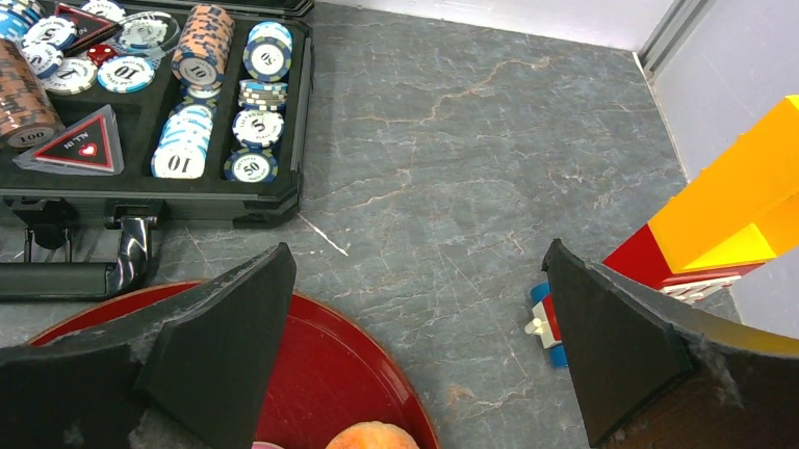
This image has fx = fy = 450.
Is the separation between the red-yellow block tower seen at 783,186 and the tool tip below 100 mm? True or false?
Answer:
false
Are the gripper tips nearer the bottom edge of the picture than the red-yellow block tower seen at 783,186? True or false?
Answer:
true
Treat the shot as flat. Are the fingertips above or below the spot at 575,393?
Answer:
above
